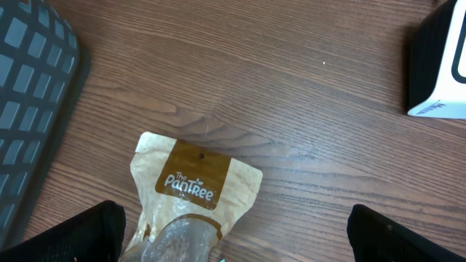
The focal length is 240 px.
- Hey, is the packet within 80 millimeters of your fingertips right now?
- no
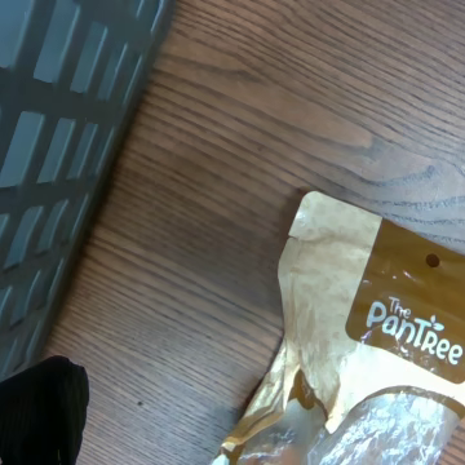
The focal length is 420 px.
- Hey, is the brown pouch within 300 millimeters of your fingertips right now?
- yes
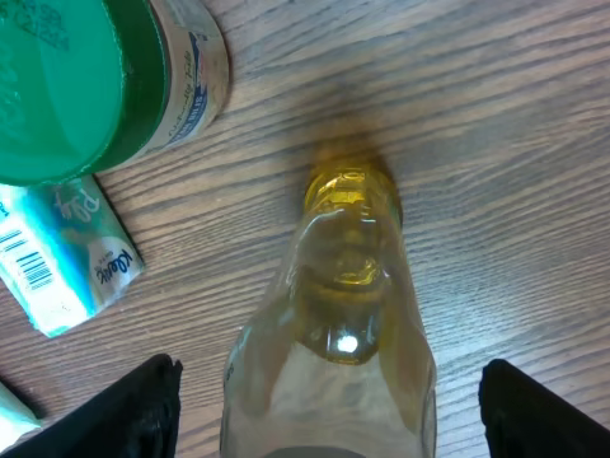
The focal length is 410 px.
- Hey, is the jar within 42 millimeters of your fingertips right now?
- no
